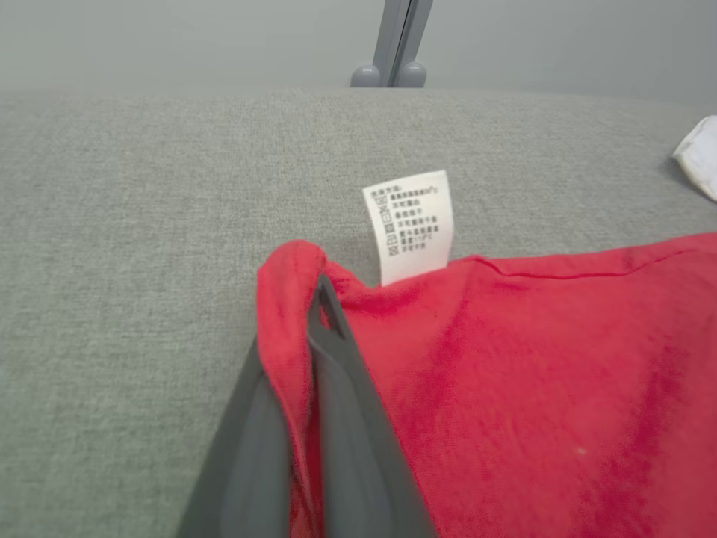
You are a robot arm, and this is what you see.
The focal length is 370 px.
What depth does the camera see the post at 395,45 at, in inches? about 19.3in
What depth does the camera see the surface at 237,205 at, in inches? about 6.0in
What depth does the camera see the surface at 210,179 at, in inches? about 6.4in
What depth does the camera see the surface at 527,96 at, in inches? about 10.6in
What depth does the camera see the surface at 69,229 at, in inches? about 5.2in
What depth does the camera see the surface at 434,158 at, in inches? about 7.6in
